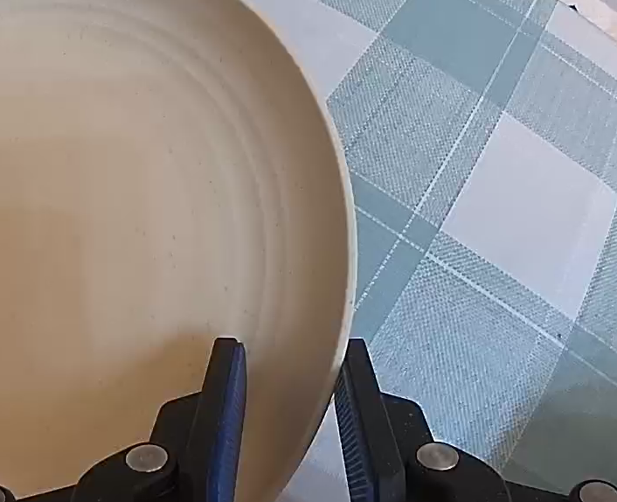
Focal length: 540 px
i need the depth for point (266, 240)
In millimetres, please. 137
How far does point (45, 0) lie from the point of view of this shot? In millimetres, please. 142
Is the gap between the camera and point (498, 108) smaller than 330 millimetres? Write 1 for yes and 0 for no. 1
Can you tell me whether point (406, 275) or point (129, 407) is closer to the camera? point (129, 407)
